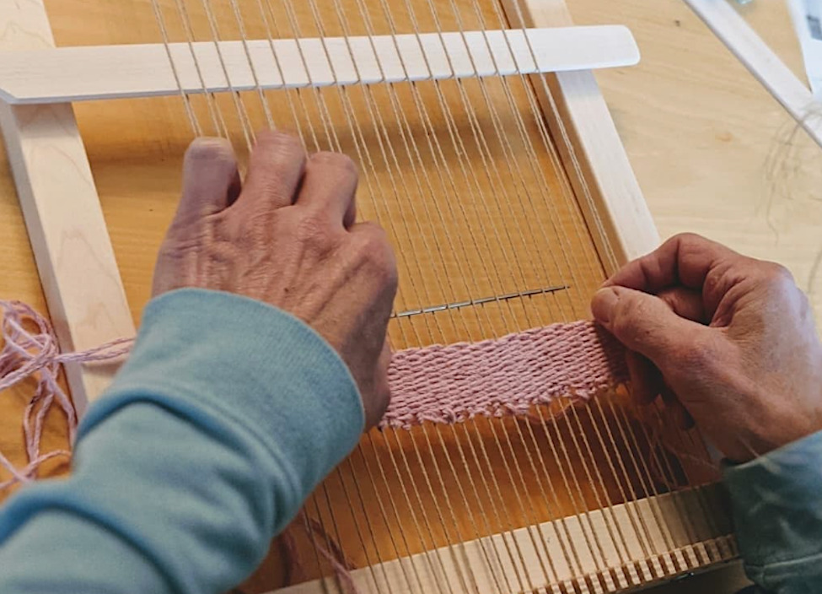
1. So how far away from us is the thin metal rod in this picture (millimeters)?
Maybe 661 millimeters.
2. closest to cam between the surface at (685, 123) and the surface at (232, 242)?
Going with the surface at (232, 242).
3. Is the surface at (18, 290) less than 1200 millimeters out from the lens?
yes
